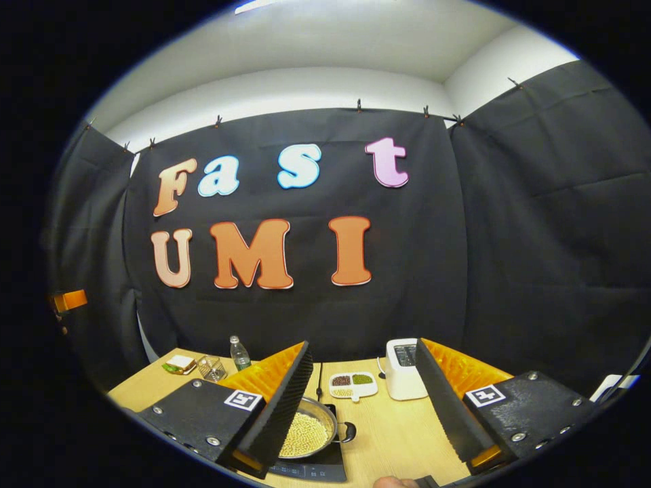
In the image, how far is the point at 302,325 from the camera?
3.030ft

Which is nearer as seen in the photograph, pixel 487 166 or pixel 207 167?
pixel 487 166

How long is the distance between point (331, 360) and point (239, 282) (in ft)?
1.95

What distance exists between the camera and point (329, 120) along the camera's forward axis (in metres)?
0.98

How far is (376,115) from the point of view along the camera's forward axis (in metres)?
0.97

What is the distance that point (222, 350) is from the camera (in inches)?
36.81

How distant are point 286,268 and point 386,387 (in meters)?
0.67

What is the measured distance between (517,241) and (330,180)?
2.834 ft

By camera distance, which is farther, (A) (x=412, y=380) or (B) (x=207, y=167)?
(B) (x=207, y=167)

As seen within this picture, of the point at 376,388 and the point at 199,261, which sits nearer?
the point at 376,388

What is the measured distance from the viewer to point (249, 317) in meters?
0.93

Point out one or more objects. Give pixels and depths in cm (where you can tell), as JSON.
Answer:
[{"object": "sandwich", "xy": [181, 364]}, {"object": "water bottle", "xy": [238, 352]}, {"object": "black induction cooktop", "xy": [314, 469]}, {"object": "white toaster", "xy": [403, 369], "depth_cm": 45.8}, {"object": "glass holder", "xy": [212, 367]}, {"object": "small loop handle", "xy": [349, 432]}]

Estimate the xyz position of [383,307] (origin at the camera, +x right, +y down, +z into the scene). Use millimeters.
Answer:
(256, 326, 924)

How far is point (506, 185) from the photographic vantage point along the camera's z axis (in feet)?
2.21

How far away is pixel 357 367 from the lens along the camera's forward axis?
0.74 meters

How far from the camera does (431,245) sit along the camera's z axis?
3.019 feet

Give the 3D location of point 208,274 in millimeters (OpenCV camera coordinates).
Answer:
(-568, 159, 931)

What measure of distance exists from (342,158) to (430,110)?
83.1cm
